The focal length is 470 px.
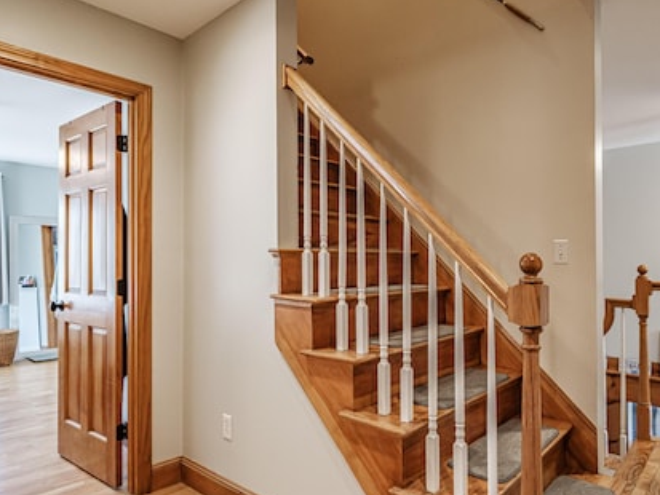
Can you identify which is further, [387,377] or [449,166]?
[449,166]

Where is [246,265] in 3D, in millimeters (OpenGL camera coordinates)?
(-382, -89, -2267)

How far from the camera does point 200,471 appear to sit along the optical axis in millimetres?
2511

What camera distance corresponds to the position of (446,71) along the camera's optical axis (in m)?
2.79

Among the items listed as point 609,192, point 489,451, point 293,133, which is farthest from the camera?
point 609,192

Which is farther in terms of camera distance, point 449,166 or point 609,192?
point 609,192

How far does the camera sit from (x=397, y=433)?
1.54 metres

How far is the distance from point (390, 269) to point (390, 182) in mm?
1086

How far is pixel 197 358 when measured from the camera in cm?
258

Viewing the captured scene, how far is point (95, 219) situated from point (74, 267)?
1.35 feet

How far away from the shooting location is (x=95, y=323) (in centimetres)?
278

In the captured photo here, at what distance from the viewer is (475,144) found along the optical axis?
2.65 metres

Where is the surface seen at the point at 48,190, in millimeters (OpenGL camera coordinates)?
(-3776, 764, -6829)

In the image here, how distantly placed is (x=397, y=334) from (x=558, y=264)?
910 millimetres

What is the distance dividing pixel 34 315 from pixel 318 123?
6143 mm

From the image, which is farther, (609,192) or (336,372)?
(609,192)

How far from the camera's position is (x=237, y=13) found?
2374 mm

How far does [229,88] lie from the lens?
2.41 metres

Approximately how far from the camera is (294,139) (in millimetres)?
2177

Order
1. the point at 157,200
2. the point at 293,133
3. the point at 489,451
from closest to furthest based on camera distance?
the point at 489,451 < the point at 293,133 < the point at 157,200

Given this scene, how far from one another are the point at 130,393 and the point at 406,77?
8.07 feet

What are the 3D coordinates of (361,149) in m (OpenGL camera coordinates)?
(0.13, 0.38, -1.83)

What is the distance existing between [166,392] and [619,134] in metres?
4.97
